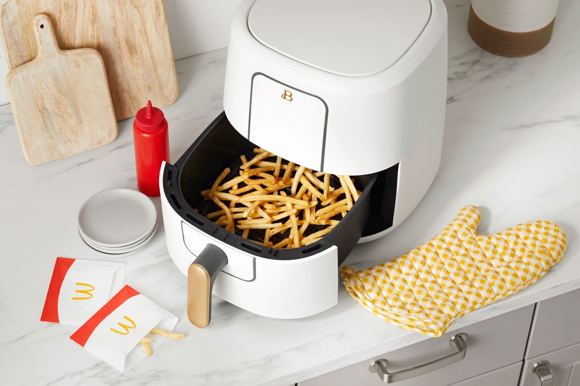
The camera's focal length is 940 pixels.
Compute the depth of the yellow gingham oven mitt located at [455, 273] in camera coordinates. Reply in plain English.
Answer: From the lens, the yellow gingham oven mitt located at [455, 273] is about 125.4 centimeters away.
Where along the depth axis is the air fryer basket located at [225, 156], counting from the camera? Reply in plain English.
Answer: The distance between the lens and the air fryer basket located at [225, 156] is 133.7 centimeters.
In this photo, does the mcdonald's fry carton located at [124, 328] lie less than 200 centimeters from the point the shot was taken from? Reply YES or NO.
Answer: YES
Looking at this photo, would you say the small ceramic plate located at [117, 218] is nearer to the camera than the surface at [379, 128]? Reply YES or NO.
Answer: NO
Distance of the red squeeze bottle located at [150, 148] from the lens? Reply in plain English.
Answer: In this image, the depth of the red squeeze bottle located at [150, 148] is roughly 131.4 centimeters.
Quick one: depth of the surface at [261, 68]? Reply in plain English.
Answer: Measured from the camera, the surface at [261, 68] is 115.2 centimeters away.
